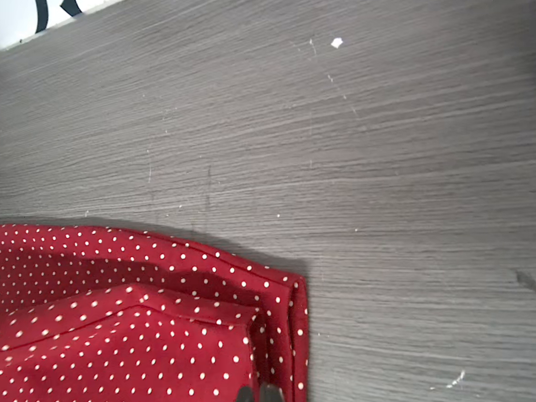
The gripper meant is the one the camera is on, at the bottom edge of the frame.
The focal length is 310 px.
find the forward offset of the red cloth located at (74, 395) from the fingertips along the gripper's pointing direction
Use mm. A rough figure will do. 101 mm.
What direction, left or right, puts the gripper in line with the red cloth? Left.
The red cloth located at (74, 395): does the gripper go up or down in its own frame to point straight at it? Down.
